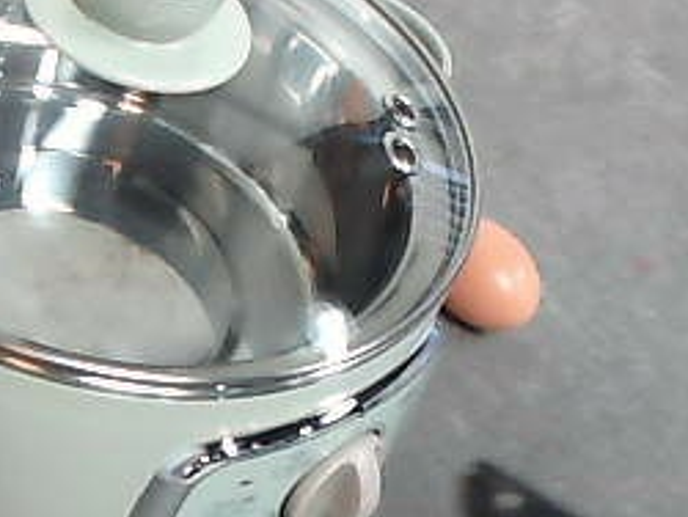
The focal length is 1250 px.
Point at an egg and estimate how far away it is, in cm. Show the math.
Position in the image: (499, 284)
Edges: (480, 328), (519, 240)
Span in the image = sqrt((519 - 480)**2 + (328 - 240)**2) = 96 px
Actual span ~ 4.4 cm
Distance = focal length * actual span / span in the image = 1250 * 4.4 / 96 = 57.3 cm
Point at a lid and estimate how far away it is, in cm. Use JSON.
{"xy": [70, 111], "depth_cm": 47.8}
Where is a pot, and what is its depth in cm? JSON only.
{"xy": [83, 188], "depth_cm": 50.0}
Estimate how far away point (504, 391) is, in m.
0.54
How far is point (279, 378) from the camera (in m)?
0.34
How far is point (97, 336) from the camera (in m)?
0.47
